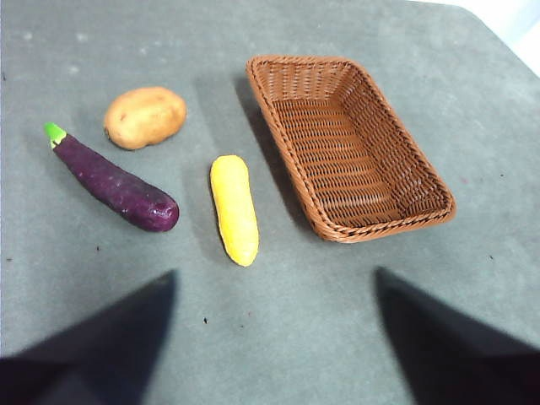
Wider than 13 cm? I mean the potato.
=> Nope
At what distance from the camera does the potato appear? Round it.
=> 42 cm
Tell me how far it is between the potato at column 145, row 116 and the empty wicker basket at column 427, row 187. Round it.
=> 34 cm
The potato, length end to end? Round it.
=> 9 cm
